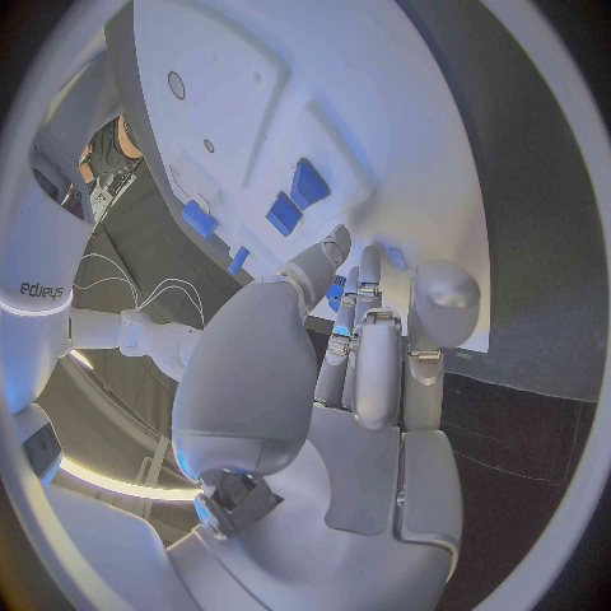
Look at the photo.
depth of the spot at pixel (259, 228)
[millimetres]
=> Looks like 193 mm.
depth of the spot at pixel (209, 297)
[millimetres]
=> Looks like 1161 mm.
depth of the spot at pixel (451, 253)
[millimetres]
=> Looks like 85 mm.
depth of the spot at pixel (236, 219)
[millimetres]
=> Looks like 212 mm.
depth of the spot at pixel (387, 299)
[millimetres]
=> Looks like 160 mm.
